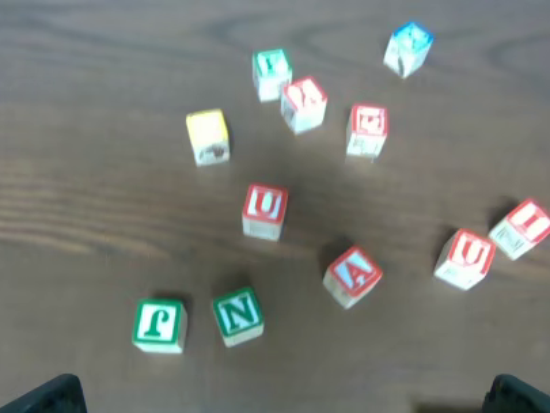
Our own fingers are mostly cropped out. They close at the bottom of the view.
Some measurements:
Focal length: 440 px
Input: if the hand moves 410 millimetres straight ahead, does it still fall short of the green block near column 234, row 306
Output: No.
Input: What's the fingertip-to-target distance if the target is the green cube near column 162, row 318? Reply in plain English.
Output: The Euclidean distance from the gripper fingertips to the green cube near column 162, row 318 is 21.8 centimetres.
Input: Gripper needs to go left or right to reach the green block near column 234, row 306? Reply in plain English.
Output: Horizontally, the green block near column 234, row 306 is offset from the gripper to the left.
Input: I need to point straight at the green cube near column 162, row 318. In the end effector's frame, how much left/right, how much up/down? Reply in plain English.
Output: To center the green cube near column 162, row 318 on the tool axis, the gripper moves 8.0 centimetres to the left and 10.3 centimetres down.
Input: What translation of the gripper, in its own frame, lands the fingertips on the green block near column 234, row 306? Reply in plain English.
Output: The hand-frame displacement from the fingertips to the green block near column 234, row 306 is 3.2 centimetres to the left, 9.9 centimetres down and 18.3 centimetres forward.
